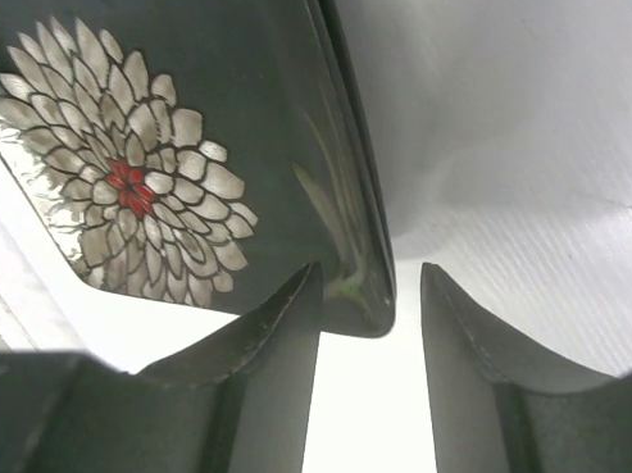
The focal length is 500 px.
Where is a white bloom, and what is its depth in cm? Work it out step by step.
Pixel: (146, 191)
Opposite edges: (37, 39), (210, 298)
Apparent size = sqrt((210 - 37)**2 + (298 - 39)**2) = 311 px
Real size ~ 13.7 cm
Distance from the camera = focal length * real size / apparent size = 500 * 13.7 / 311 = 22.0 cm
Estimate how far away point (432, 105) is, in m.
0.149
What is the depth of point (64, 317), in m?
0.408
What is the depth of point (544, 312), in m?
0.170
